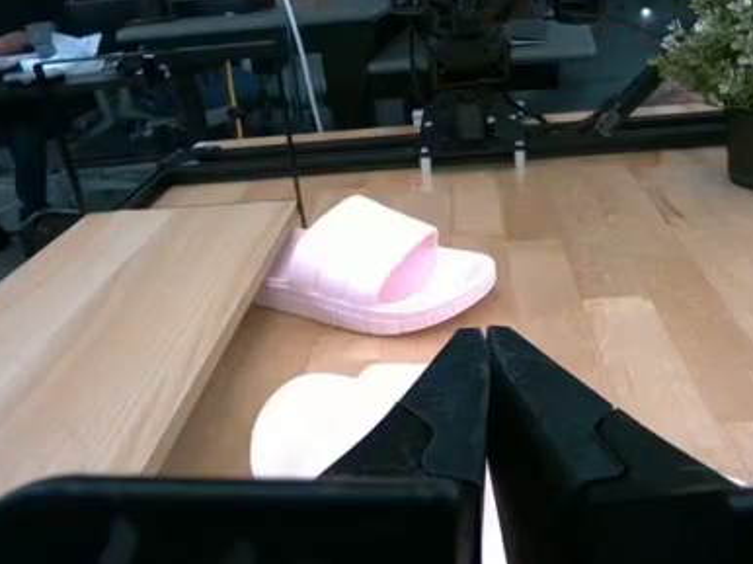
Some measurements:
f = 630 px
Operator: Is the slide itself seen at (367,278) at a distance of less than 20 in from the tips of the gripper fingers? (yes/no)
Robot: Yes.
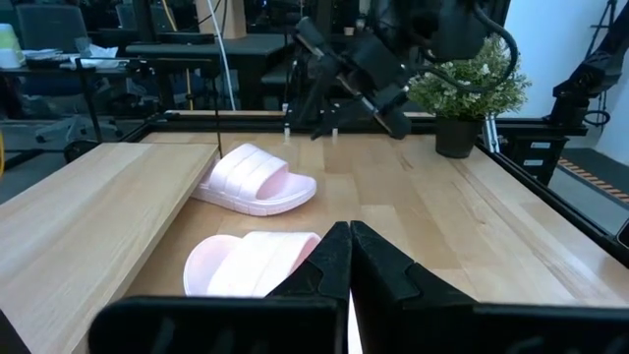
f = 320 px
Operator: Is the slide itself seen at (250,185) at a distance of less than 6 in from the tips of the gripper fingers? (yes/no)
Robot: No.
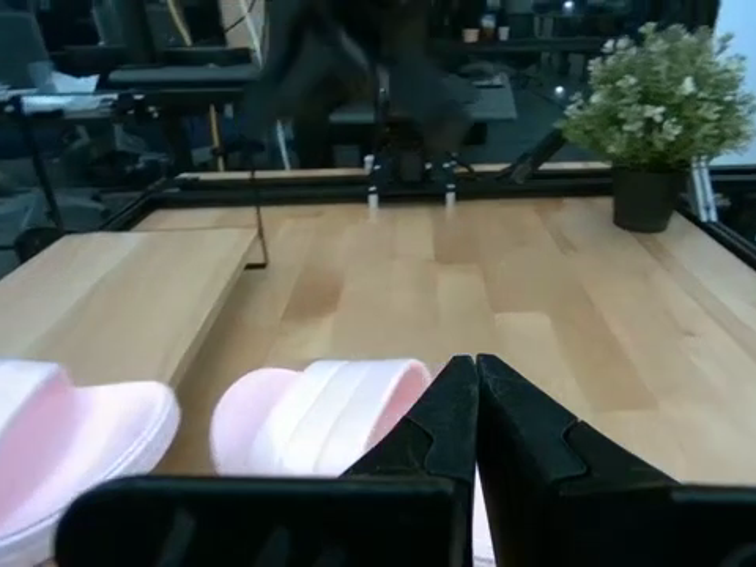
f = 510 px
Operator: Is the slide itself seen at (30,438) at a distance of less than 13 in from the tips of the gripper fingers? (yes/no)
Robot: Yes.
